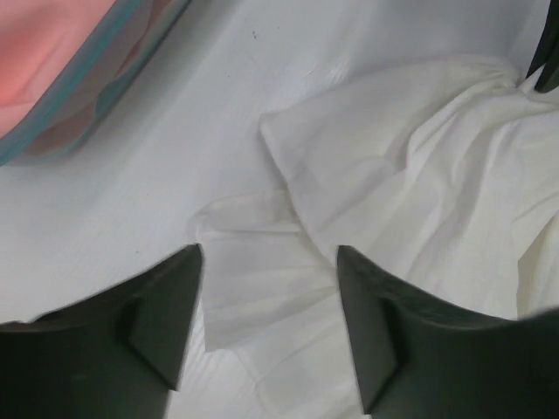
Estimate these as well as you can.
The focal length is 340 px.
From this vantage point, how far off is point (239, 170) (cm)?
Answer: About 24.7 cm from the camera.
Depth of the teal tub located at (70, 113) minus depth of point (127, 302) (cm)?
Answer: 11.4 cm farther.
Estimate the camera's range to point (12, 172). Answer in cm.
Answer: Around 24.6 cm.
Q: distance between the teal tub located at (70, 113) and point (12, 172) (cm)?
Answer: Estimated: 9.1 cm.
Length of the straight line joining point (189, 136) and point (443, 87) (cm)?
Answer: Looks like 19.0 cm.
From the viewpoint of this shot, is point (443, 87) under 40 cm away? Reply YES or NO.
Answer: YES
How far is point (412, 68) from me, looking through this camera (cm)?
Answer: It's 25.2 cm away.
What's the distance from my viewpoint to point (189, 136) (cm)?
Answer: I'd say 24.7 cm.
